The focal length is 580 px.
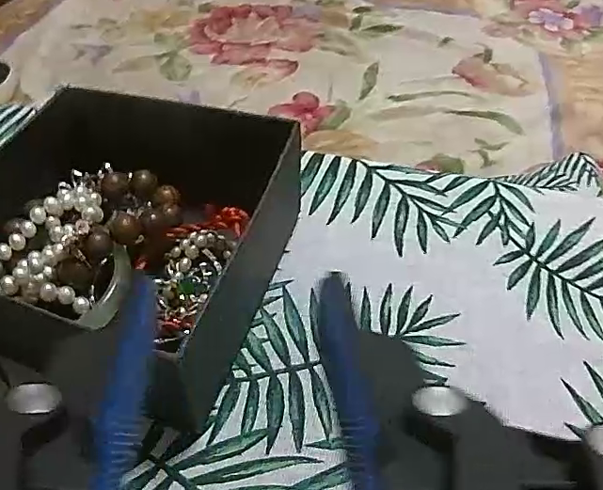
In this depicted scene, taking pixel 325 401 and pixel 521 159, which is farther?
pixel 521 159

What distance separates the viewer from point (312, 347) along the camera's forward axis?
0.239 m

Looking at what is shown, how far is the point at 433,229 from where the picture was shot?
0.935 feet

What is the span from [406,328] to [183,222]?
11.6 cm

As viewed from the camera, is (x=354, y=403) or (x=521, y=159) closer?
(x=354, y=403)

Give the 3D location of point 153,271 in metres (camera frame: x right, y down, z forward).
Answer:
(-0.065, 0.013, 0.252)

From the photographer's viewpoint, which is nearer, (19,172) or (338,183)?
(19,172)

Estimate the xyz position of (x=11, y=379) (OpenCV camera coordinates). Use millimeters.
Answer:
(-119, 61, 219)

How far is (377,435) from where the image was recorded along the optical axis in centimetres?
7.8

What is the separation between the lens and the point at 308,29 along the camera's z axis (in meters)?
1.072

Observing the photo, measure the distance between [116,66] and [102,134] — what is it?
77.2 cm

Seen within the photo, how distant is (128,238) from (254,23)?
961mm

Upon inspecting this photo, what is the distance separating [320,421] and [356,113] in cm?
70.2

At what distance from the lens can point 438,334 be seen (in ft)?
0.792

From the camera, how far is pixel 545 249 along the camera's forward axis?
0.273 m

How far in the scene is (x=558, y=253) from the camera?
10.69 inches

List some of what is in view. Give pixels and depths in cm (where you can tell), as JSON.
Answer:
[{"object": "white pearl strand", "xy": [33, 257]}, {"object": "black open box", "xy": [247, 228]}, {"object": "palm-leaf cloth", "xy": [521, 284], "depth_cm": 25.8}]

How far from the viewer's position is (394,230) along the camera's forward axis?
285 mm
